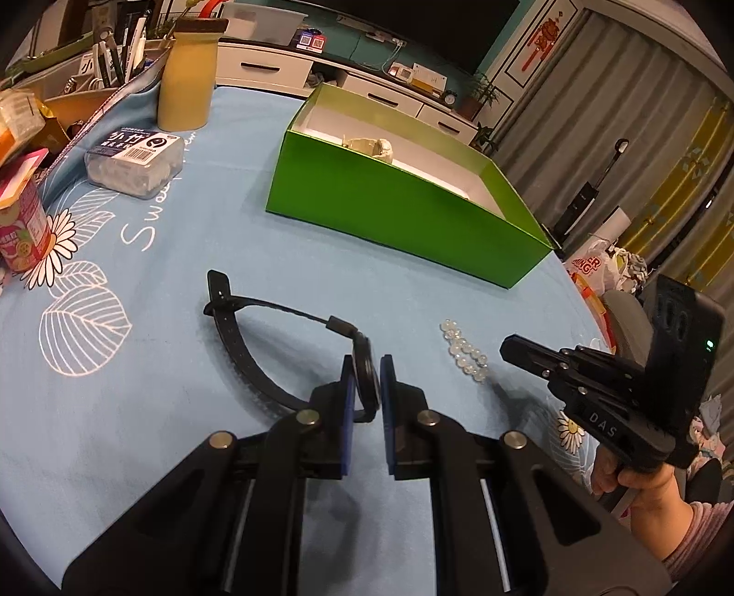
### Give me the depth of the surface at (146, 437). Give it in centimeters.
around 9.2 centimeters

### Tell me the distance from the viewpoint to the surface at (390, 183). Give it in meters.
around 0.194 meters

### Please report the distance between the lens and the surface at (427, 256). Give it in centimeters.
around 25.8 centimeters

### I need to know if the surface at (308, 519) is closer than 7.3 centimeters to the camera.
no

